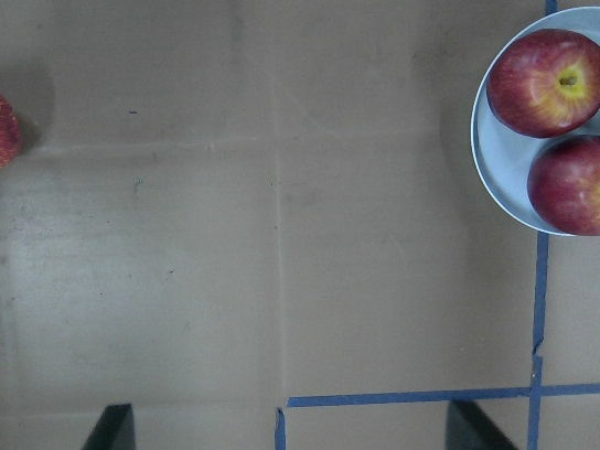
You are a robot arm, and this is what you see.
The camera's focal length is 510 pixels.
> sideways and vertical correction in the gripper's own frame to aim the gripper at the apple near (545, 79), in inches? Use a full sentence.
Aligning the claw with the apple near (545, 79) in gripper coordinates takes 7.6 inches right and 5.6 inches up.
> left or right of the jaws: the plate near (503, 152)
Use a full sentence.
Relative to my fingers, the plate near (503, 152) is on my right.
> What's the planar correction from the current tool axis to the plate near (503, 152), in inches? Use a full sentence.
The in-plane displacement from the gripper axis to the plate near (503, 152) amounts to 7.9 inches right and 3.7 inches up.
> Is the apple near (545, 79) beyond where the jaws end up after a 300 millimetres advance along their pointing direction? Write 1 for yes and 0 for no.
0
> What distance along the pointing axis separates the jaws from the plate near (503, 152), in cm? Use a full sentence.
Along where the gripper points, the separation between its tips and the plate near (503, 152) is 28.7 centimetres.
